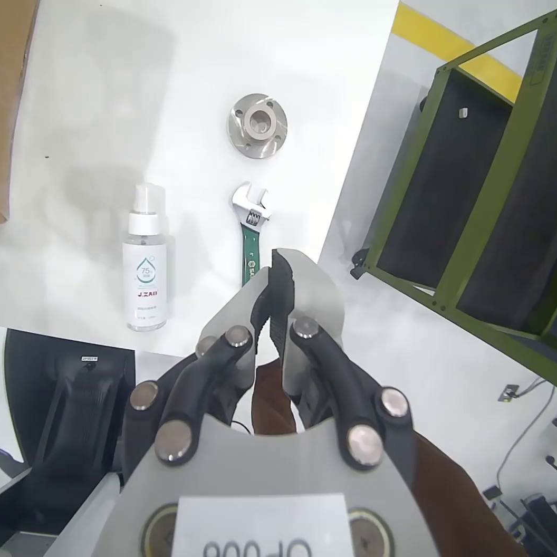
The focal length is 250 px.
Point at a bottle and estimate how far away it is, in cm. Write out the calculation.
Location: (144, 250)
Edge pixels: (143, 184), (146, 330)
Apparent span = √((146 − 143)² + (330 − 184)²) = 146 px
Physical span ≈ 14.3 cm
Distance = focal length × physical span / apparent span = 250 × 14.3 / 146 = 24.5 cm
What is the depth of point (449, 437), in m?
1.387
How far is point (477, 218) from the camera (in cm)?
52.2
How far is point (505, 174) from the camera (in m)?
0.485
